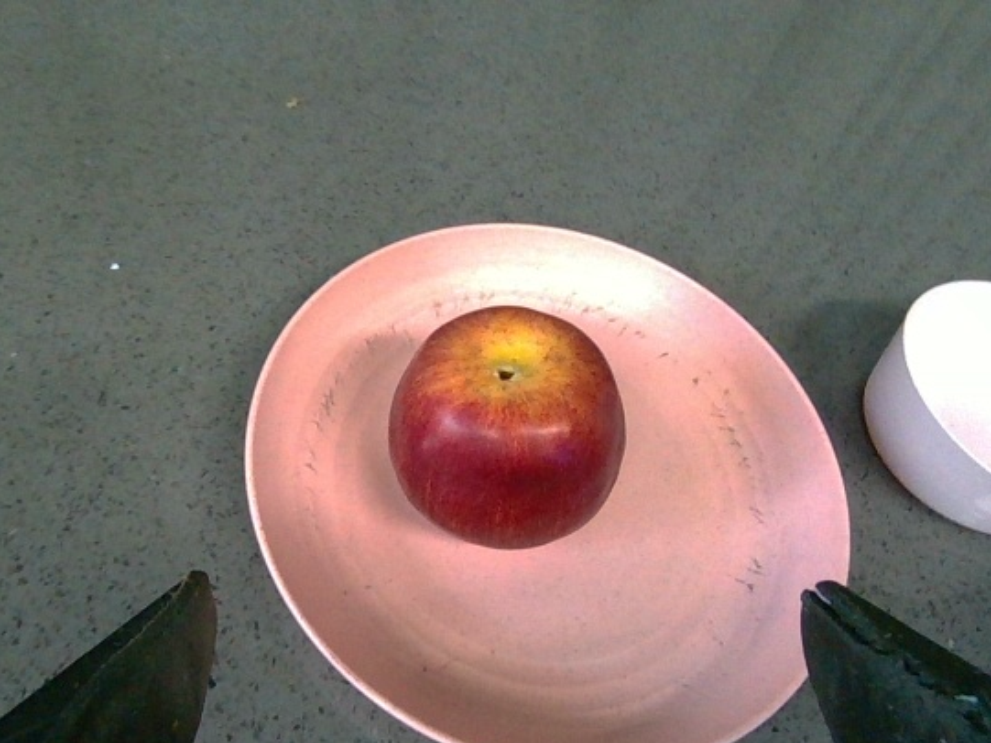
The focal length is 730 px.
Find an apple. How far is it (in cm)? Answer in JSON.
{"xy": [504, 452], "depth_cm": 21.4}
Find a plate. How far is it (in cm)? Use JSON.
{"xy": [656, 621], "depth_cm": 25.9}
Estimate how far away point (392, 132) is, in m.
0.390
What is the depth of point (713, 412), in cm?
30.6
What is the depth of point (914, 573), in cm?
28.6
